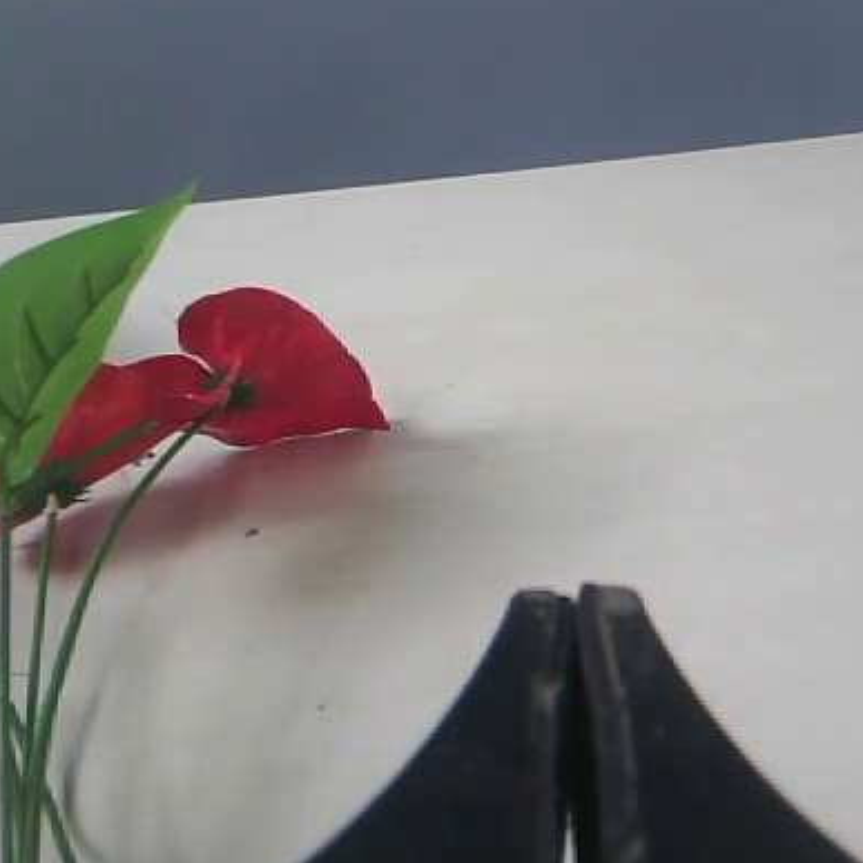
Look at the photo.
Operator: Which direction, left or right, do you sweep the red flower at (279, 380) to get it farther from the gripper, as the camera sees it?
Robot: left
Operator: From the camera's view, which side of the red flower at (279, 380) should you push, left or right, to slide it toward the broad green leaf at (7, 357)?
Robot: right
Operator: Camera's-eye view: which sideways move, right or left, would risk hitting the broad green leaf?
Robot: left
